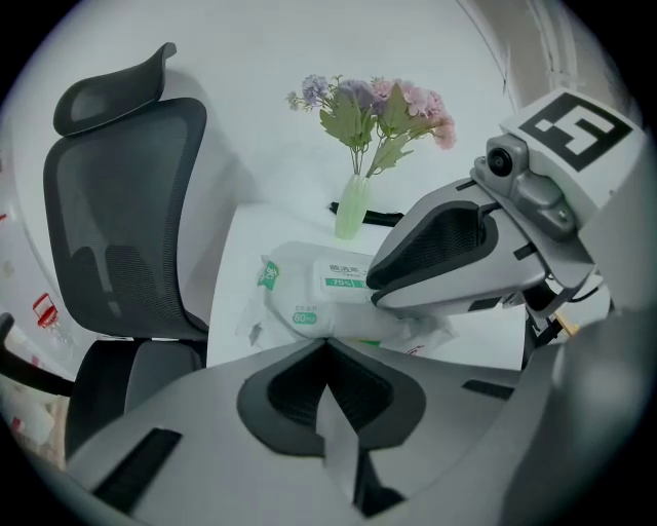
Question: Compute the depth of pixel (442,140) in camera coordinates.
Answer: 197 mm

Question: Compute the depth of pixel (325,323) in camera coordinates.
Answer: 118 mm

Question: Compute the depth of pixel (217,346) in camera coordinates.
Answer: 102 mm

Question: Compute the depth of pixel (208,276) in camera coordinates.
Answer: 480 mm

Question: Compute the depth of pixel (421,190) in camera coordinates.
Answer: 605 mm

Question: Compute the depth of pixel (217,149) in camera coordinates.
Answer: 290 mm

